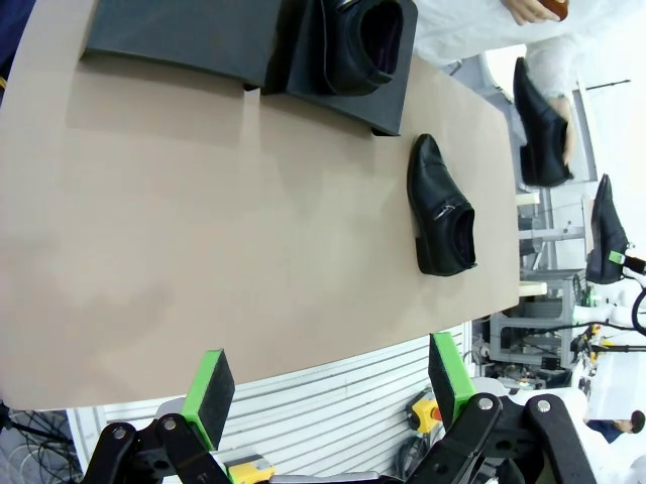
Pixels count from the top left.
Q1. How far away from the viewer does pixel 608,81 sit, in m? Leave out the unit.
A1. 2.82

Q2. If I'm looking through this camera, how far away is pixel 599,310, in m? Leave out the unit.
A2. 2.20

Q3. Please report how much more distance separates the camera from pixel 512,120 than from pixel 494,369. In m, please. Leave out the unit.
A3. 0.72

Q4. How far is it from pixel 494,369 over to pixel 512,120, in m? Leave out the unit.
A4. 2.58

